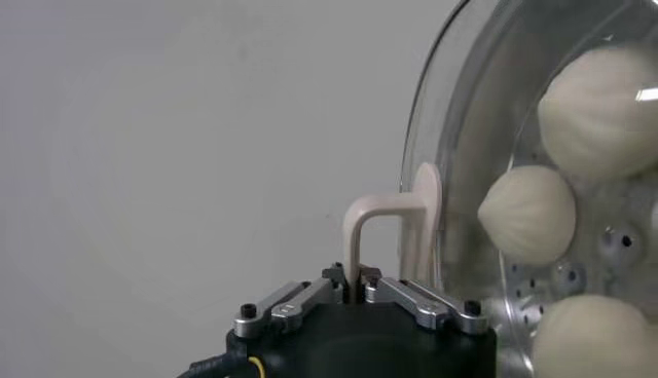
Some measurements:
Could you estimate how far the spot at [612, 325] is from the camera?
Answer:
Around 176 millimeters.
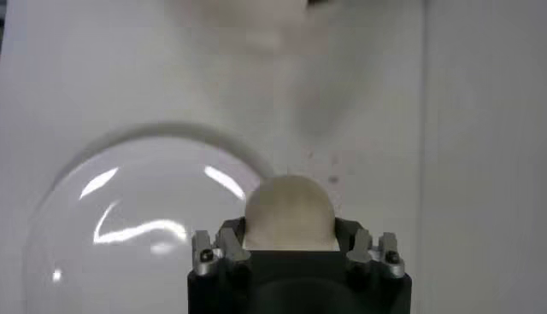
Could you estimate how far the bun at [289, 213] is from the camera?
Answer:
Around 223 millimeters.
